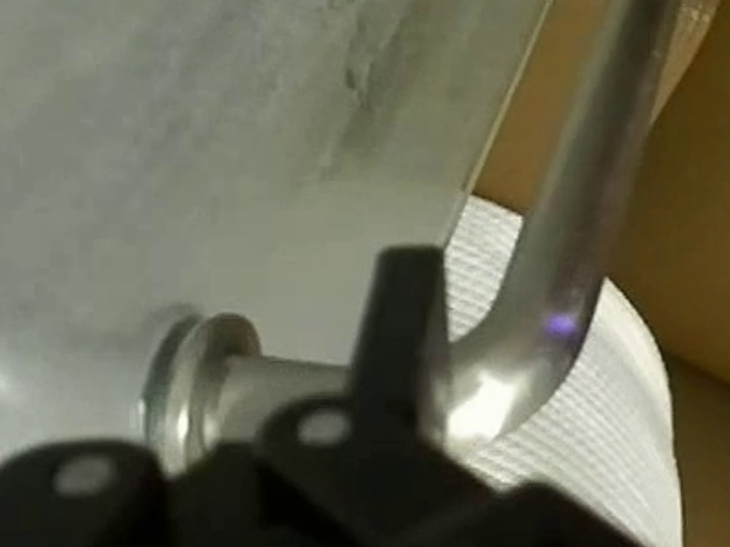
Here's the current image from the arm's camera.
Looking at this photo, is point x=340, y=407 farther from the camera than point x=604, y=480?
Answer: No.
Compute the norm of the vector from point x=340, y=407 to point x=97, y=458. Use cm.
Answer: 2 cm.
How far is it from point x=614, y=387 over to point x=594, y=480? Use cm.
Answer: 8 cm.
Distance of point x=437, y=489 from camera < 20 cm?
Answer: Yes.
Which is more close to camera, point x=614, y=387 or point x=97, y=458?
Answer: Point x=97, y=458.
